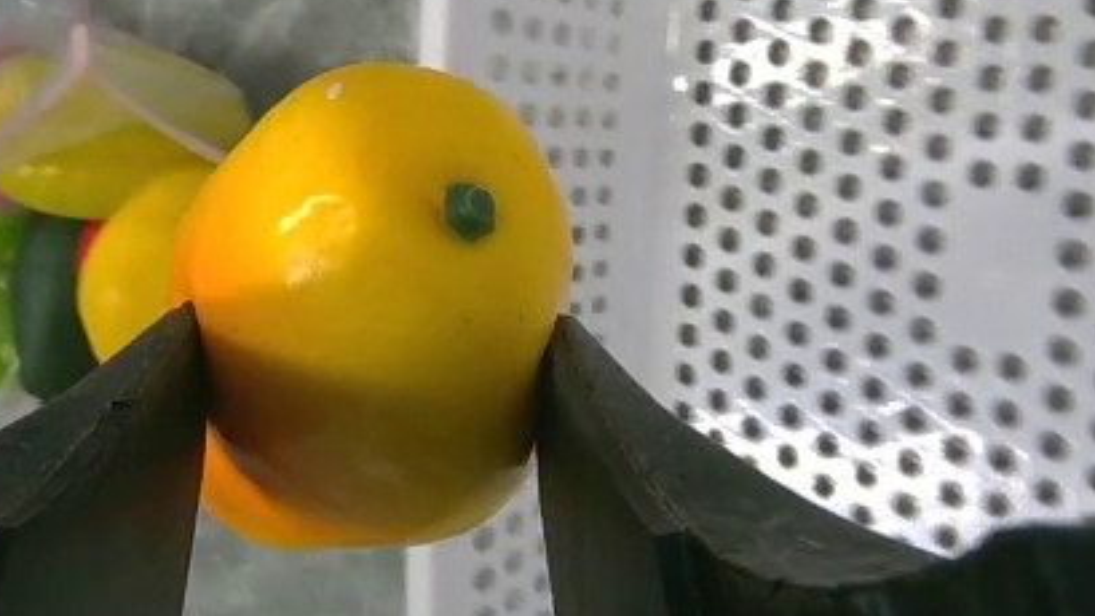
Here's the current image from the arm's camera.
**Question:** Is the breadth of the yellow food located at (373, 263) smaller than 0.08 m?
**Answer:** yes

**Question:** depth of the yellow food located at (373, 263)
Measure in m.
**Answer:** 0.120 m

